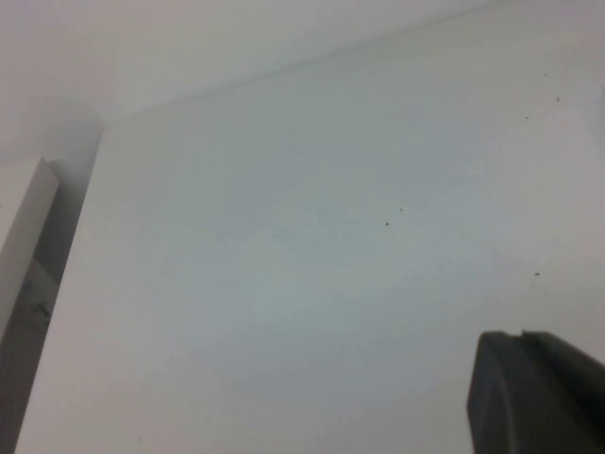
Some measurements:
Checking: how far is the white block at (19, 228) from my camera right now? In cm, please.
roughly 57.1 cm

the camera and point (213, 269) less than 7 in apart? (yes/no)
no

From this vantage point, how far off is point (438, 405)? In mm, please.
roughly 283 mm

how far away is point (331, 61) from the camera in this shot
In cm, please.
roughly 60.2 cm

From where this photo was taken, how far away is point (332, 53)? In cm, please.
roughly 61.2 cm

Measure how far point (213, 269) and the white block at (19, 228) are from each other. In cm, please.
roughly 26.7 cm

